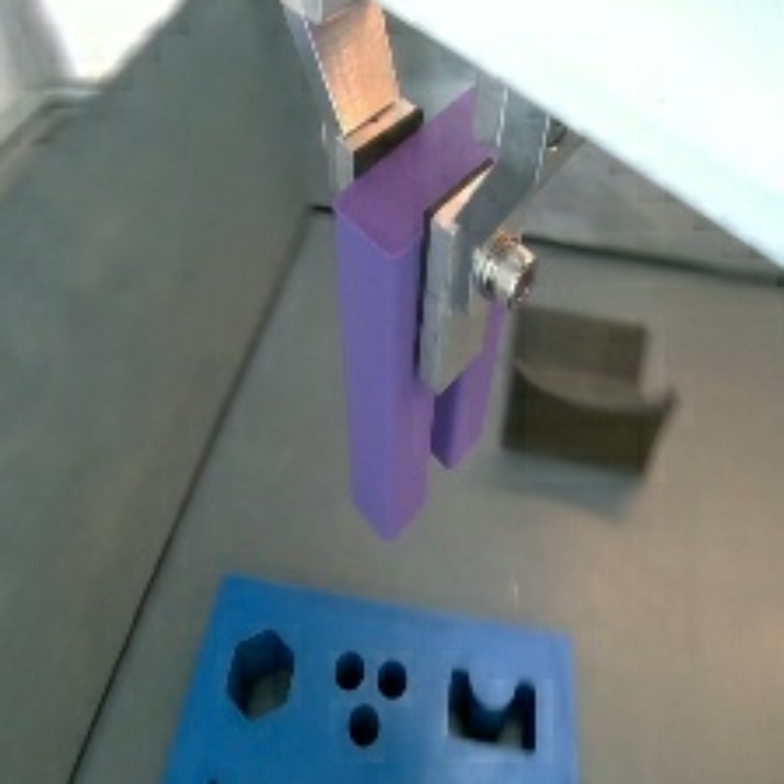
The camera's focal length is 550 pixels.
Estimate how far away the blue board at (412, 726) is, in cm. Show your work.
Real size: about 22.8 cm
Edges: (180, 726), (572, 726)
Size in the image = 572 - 180 = 392 px
Distance = focal length * real size / size in the image = 550 * 22.8 / 392 = 32.0 cm
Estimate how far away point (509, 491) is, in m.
0.454
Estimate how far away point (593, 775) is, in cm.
34.5
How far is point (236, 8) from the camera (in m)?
0.624
